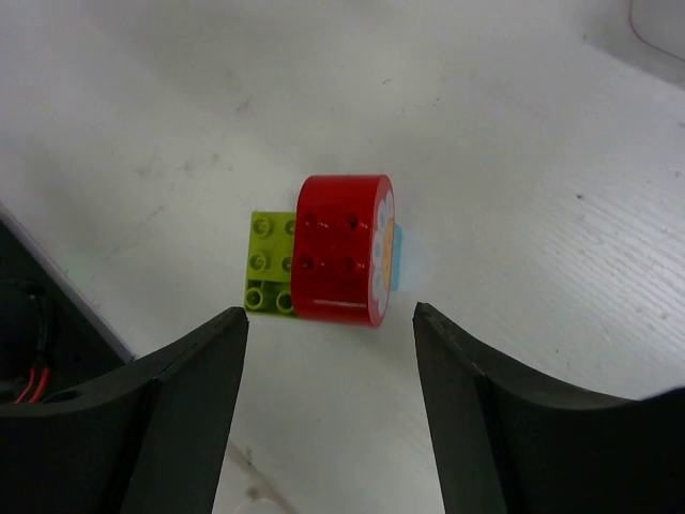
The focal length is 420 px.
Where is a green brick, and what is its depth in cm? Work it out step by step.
Location: (272, 229)
Edge pixels: (269, 313), (270, 212)
Size in the image = sqrt((270 - 269)^2 + (313 - 212)^2) = 101 px
Actual size ≈ 4.5 cm
Distance = focal length * actual size / size in the image = 420 * 4.5 / 101 = 18.7 cm
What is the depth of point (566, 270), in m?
0.186
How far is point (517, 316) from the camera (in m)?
0.190
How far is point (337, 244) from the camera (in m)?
0.162
